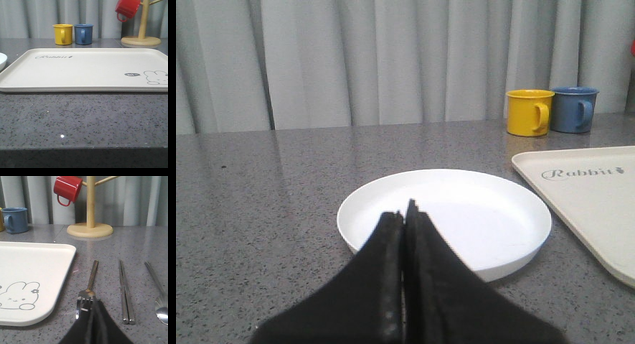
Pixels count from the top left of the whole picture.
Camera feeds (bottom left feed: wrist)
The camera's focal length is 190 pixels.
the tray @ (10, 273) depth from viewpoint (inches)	14
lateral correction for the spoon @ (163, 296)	right
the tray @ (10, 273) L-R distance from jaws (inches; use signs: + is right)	-6
